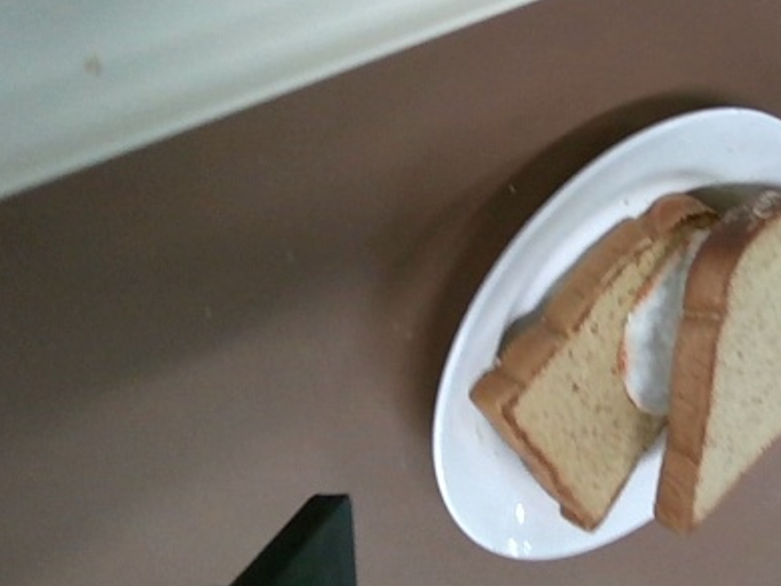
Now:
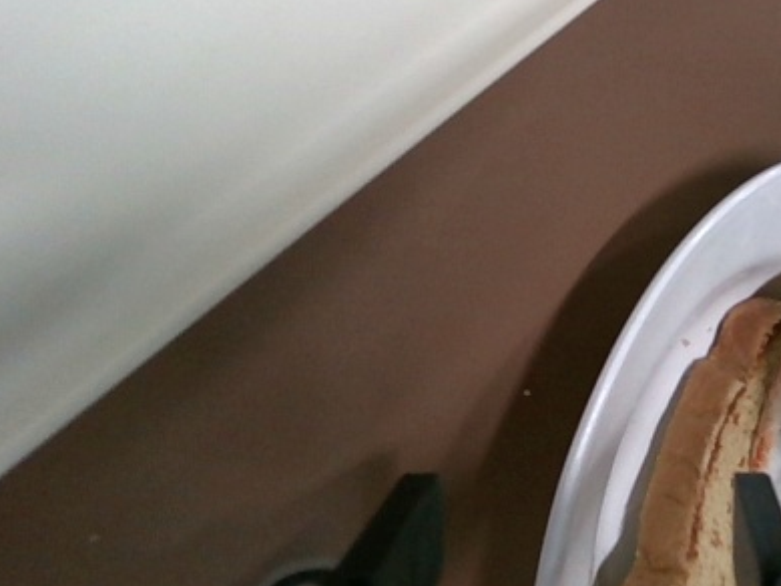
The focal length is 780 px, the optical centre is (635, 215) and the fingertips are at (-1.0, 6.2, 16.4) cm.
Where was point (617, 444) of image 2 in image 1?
[554, 246]
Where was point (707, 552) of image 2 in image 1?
[586, 333]
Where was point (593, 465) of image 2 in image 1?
[531, 250]
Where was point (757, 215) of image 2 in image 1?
[701, 137]
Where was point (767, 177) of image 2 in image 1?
[715, 113]
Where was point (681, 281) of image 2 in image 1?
[631, 159]
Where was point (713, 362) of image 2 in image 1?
[639, 222]
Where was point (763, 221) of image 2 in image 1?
[705, 142]
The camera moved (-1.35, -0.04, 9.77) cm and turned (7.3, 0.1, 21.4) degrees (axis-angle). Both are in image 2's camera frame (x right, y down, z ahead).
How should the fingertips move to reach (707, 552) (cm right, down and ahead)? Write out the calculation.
In image 1: (586, 333)
Lens distortion: small
With the camera's turn undone = (586, 333) rotated by (-7.3, -0.1, -21.4) degrees = (650, 445)
Shift in y = 445 - 552 = -107 px
Pixels from centre = 445 - 215 = 230 px
Depth = (focal length * move down - pixels from centre * move ahead) / shift = (780 * (-0.04) - 230 * 9.77) / (-107) = (-31.2 - 2247.1) / (-107) = -2278.3 / (-107) = 21.3 cm
Right of the camera = (x - centre x) * depth / focal length = (707 - 635) * 21.3 / 780 = 2.0 cm
Down from the camera = (y - centre y) * depth / focal length = (552 - 215) * 21.3 / 780 = 9.2 cm
Offset = (right, down, depth) - fingertips = (2.0, 9.2, 21.3) - (-1.0, 6.2, 16.4) = (3.0, 3.0, 4.9) cm
Between the fingers? no
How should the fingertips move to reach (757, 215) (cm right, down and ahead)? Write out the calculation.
In image 1: (701, 137)
Lens distortion: small
With the camera's turn undone = (701, 137) rotated by (-7.3, -0.1, -21.4) degrees = (685, 216)
Shift in x = 685 - 757 = -72 px
Pixels from centre = 685 - 635 = 50 px
Depth = (focal length * move right - pixels from centre * move ahead) / shift = (780 * (-1.35) - 50 * 9.77) / (-72) = (-1053 - 488.5) / (-72) = -1541.5 / (-72) = 21.4 cm
Right of the camera = (x - centre x) * depth / focal length = (757 - 635) * 21.4 / 780 = 3.3 cm
Down from the camera = (y - centre y) * depth / focal length = (215 - 215) * 21.4 / 780 = 0.0 cm
Offset = (right, down, depth) - fingertips = (3.3, 0.0, 21.4) - (-1.0, 6.2, 16.4) = (4.3, -6.2, 5.0) cm
Between the fingers? no
